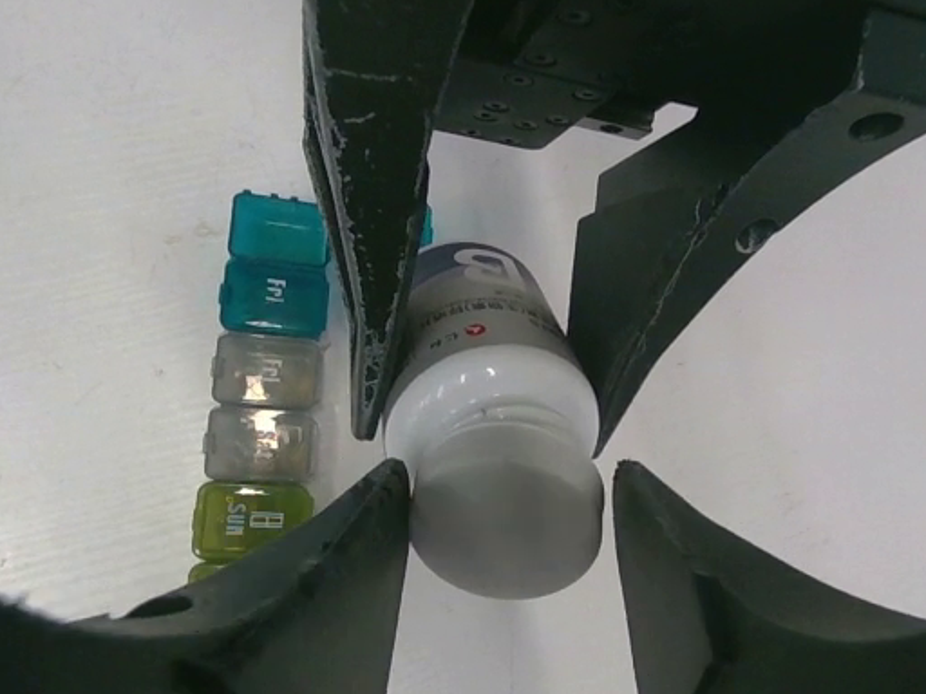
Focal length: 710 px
the white bottle forward offset from the gripper tips along the gripper's pointing direction: 5 mm
the cap at <507, 494> camera distance: 135 mm
